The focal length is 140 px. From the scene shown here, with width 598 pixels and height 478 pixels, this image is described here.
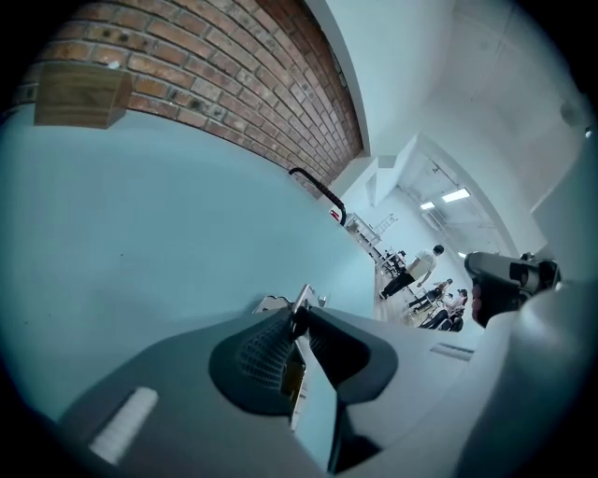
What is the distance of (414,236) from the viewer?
4.614 meters

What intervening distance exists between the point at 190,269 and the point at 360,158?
70.40 inches

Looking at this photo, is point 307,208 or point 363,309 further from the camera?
point 307,208

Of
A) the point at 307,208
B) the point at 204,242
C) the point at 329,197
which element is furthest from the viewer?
the point at 329,197

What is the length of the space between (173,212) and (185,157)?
0.182 metres

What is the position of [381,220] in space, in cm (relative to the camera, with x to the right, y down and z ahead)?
(326.3, -70.2, 501.1)

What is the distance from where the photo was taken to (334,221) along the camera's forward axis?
65.7 cm

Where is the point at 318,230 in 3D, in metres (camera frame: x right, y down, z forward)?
(0.057, -0.025, 0.401)

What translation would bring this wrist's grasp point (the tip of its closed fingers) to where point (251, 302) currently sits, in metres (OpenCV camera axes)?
(-0.052, 0.007, 0.014)

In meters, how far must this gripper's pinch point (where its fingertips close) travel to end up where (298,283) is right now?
0.078

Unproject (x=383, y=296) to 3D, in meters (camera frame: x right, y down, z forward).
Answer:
(1.898, 1.289, 2.723)

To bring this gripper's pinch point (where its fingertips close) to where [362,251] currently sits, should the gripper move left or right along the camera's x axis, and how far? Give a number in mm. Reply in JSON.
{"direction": "right", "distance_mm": 279}

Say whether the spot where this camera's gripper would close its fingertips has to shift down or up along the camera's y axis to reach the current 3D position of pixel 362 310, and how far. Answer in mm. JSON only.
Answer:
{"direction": "down", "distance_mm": 84}

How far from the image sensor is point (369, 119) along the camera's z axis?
2.561 feet

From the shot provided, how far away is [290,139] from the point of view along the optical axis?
0.728 m

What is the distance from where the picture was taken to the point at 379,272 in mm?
4001

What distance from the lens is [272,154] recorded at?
2.431 feet

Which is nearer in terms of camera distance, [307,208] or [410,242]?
[307,208]

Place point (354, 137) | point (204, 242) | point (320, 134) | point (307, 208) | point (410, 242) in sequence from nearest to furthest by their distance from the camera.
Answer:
point (204, 242), point (307, 208), point (320, 134), point (354, 137), point (410, 242)

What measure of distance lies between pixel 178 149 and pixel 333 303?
420 millimetres

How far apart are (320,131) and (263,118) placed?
1.518 feet

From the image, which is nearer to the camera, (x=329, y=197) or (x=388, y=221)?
(x=329, y=197)

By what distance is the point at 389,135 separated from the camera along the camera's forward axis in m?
1.156

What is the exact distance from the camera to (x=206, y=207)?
0.558ft

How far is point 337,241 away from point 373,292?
19.2 cm

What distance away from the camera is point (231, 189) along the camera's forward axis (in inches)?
9.72
